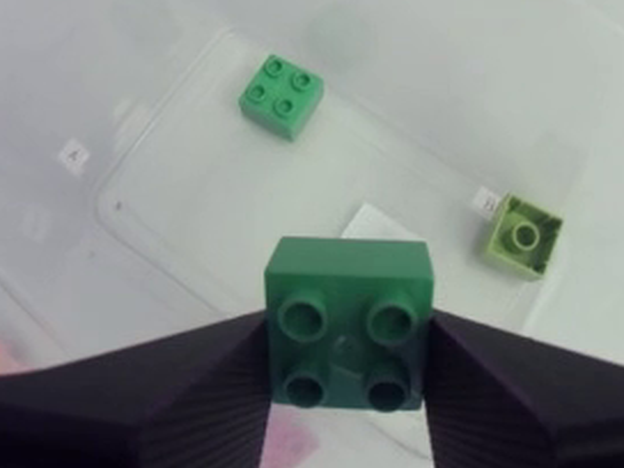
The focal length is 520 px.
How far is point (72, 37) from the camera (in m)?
0.292
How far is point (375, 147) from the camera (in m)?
0.280
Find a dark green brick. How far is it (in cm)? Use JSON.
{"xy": [354, 324], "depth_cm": 9.2}
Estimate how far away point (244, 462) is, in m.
0.078
